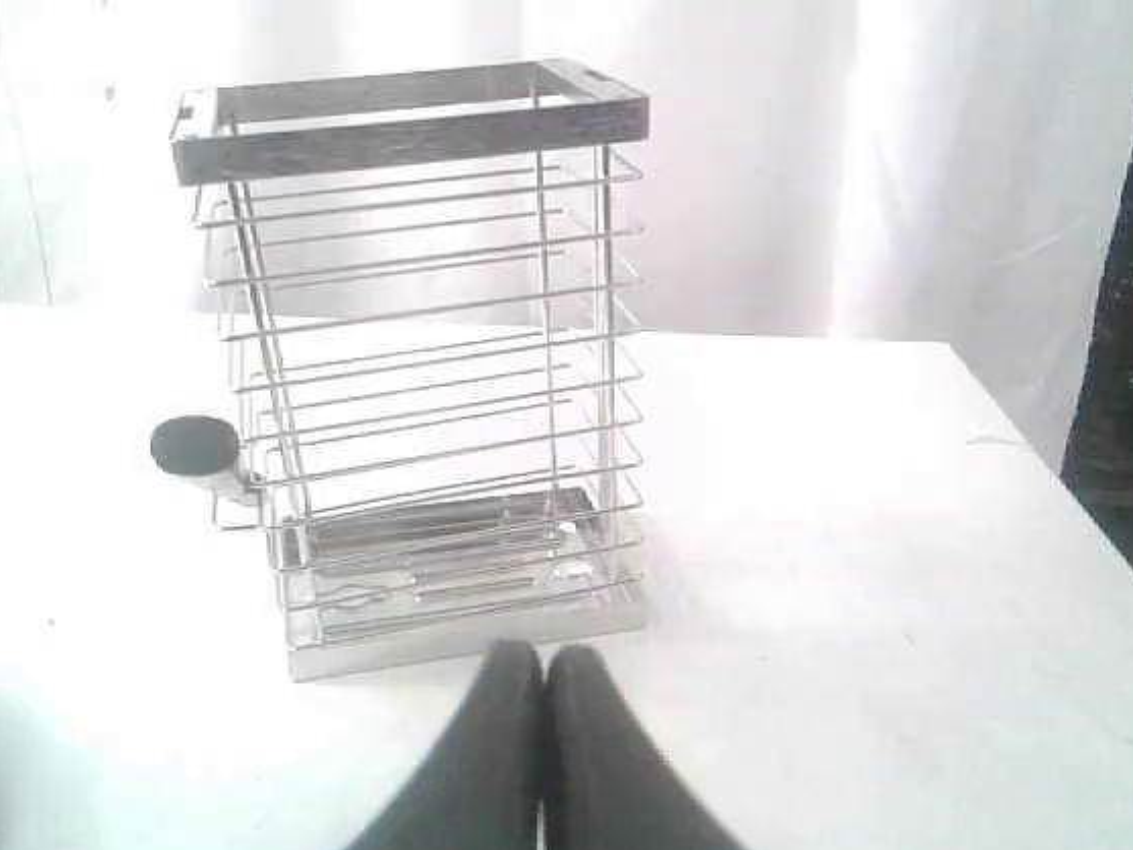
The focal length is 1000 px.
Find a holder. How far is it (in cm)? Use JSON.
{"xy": [426, 367], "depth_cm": 65.8}
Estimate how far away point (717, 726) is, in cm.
36.8
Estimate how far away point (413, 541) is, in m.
0.46
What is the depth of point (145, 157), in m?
0.69
